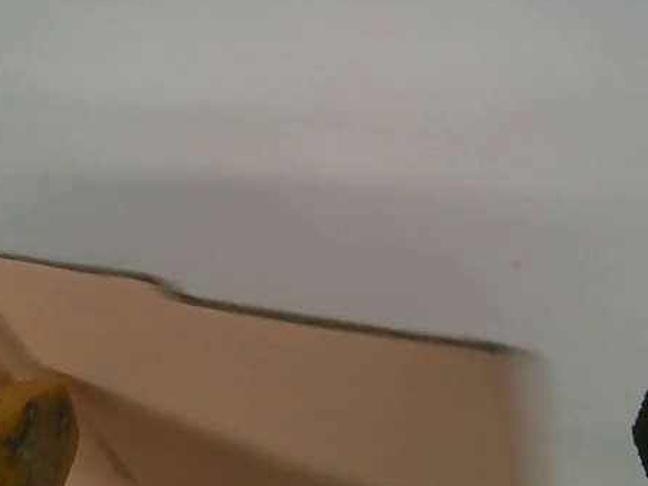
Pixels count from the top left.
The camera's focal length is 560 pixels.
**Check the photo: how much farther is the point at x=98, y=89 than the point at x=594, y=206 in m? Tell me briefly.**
Depth difference is 0.07 meters.

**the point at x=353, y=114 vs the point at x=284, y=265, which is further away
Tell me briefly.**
The point at x=353, y=114, it's more distant.

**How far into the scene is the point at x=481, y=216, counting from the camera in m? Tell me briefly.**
0.32 meters.

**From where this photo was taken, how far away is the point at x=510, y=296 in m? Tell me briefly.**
It's roughly 0.29 meters from the lens.

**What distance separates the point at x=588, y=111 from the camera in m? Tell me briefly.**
Looks like 0.36 meters.

